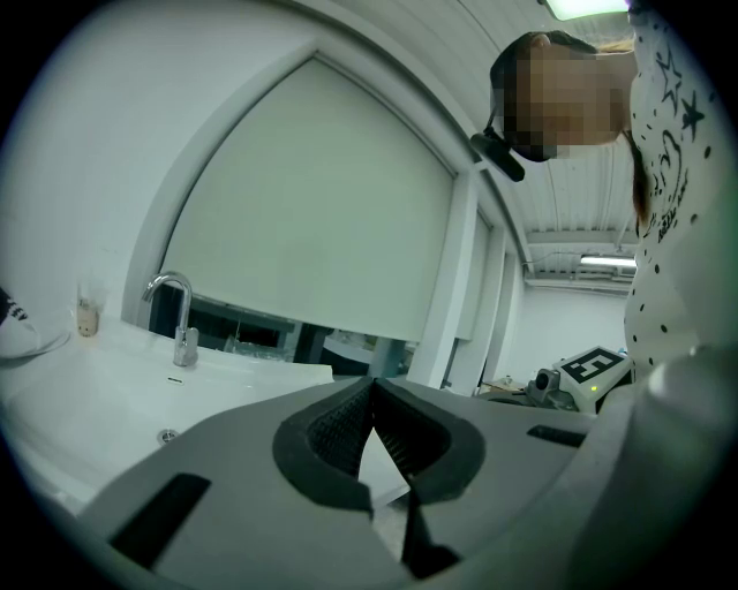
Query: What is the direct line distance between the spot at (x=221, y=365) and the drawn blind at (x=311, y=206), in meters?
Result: 0.722
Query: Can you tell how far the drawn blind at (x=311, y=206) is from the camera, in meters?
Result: 0.730
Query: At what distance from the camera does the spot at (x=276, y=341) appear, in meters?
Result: 1.167
